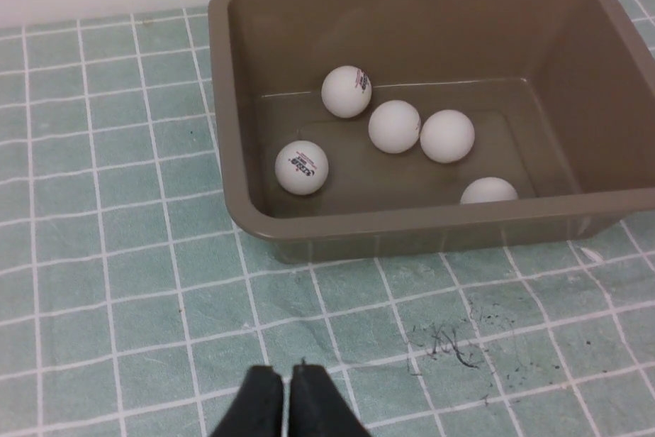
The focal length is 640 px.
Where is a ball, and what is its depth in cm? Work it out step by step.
Pixel: (449, 132)
Edges: (427, 156), (466, 117)
Span in the image = √((466 - 427)² + (156 - 117)²) = 55 px
Actual span ≈ 4.0 cm
Depth = focal length × actual span / span in the image = 640 × 4.0 / 55 = 46.5 cm
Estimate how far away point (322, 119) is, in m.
0.526
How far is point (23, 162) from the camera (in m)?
0.495
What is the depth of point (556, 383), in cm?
41.5
